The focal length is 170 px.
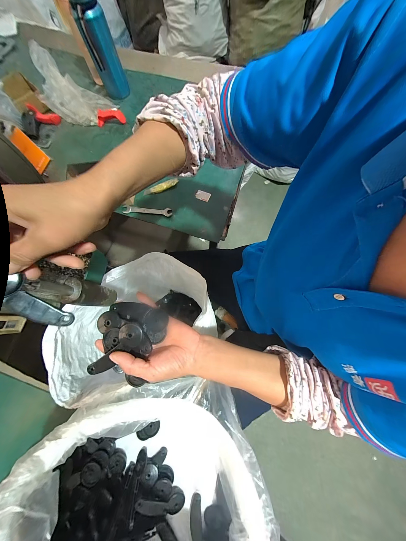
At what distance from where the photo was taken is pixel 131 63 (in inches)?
25.35

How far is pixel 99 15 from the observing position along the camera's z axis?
40.6 cm

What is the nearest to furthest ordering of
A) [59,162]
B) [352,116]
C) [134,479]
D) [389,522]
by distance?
1. [352,116]
2. [134,479]
3. [59,162]
4. [389,522]

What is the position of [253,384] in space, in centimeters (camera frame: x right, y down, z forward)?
(7.4, 16.6, 25.2)

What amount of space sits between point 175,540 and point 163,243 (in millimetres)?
1262

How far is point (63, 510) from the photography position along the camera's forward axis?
0.279 m

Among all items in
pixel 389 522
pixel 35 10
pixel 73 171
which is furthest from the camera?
pixel 389 522

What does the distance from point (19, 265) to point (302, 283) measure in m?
0.307

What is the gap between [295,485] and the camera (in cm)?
78.9

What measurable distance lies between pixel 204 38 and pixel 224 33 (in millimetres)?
133

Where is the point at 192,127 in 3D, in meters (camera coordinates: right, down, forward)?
(-0.013, -0.173, 0.209)

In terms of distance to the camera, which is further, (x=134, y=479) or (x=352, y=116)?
(x=134, y=479)

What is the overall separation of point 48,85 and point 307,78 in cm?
71.1

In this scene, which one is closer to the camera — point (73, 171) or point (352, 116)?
point (352, 116)

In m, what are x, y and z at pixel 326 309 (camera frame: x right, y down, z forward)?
(0.147, 0.047, 0.205)

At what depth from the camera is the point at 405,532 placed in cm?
68.5

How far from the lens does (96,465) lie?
310 millimetres

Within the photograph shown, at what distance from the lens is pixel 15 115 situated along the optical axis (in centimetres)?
46.9

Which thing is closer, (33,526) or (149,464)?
(33,526)

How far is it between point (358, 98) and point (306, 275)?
0.166m

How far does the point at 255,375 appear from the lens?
0.828ft

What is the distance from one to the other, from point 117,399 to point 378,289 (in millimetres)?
429

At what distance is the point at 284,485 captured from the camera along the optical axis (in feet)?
2.578
